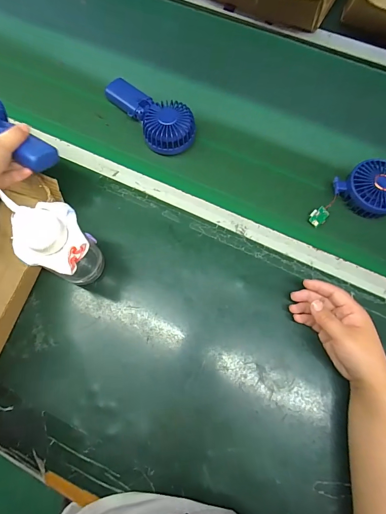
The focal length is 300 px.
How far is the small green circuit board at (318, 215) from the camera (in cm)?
48.0
